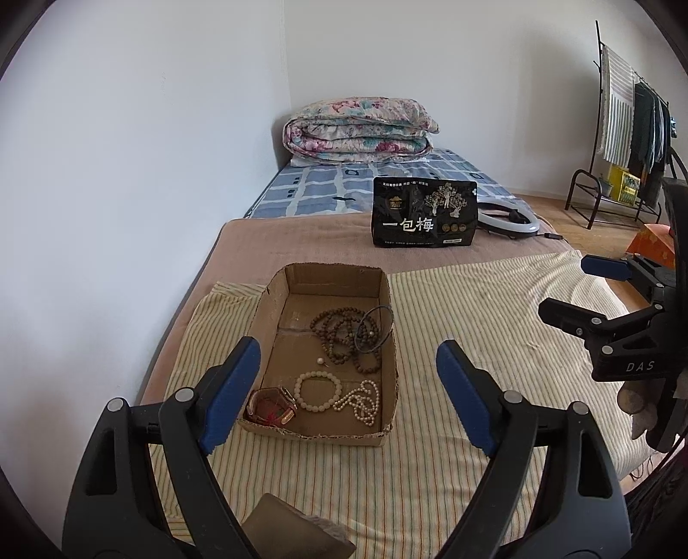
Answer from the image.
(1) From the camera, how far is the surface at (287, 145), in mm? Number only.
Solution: 1112
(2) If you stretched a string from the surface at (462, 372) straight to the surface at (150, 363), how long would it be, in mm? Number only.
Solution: 468
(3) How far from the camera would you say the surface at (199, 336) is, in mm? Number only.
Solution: 377
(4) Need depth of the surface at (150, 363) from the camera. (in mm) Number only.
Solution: 341
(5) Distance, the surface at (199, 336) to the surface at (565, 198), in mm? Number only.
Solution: 2744
